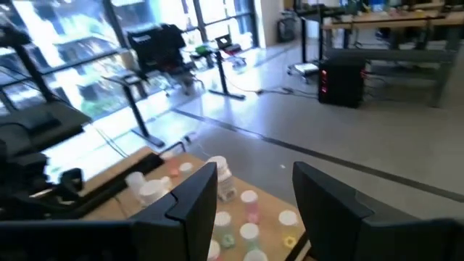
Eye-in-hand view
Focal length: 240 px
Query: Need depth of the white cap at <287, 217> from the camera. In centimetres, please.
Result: 33.9 centimetres
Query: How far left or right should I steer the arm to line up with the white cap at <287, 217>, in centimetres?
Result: right by 6.2 centimetres
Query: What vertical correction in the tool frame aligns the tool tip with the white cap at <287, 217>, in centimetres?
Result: down by 18.0 centimetres
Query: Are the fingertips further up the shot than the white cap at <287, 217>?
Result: yes
